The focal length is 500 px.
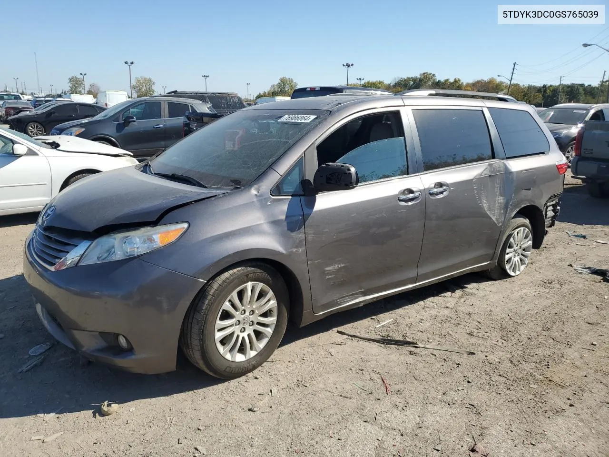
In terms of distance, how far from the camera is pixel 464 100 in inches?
186

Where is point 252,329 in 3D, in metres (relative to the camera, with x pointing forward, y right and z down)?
(3.25, -0.34, 0.66)

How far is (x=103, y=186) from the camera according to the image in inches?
144

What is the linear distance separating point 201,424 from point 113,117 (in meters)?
10.1

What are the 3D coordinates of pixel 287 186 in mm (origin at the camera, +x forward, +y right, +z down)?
(3385, -118, -284)

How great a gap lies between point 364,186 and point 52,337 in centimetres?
258

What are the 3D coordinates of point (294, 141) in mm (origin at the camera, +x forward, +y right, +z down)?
(3555, -73, -625)

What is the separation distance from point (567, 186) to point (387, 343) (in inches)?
389

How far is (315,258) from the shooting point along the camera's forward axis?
135 inches

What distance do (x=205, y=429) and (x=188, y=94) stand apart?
542 inches

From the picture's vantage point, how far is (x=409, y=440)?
2.73 metres

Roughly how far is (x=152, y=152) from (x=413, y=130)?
902 cm

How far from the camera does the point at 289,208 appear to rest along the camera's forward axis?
3334 mm

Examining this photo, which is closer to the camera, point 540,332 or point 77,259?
point 77,259

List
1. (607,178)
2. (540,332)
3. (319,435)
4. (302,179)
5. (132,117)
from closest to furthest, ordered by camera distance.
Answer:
(319,435), (302,179), (540,332), (607,178), (132,117)

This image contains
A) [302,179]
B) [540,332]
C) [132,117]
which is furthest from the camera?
[132,117]

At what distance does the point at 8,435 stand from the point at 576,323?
4.26m

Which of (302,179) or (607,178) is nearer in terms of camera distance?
(302,179)

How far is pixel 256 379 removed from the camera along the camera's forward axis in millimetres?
3287

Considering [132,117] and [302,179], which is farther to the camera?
[132,117]

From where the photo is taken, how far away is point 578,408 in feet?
10.0

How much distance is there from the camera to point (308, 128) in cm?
364

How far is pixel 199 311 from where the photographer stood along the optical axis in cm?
296
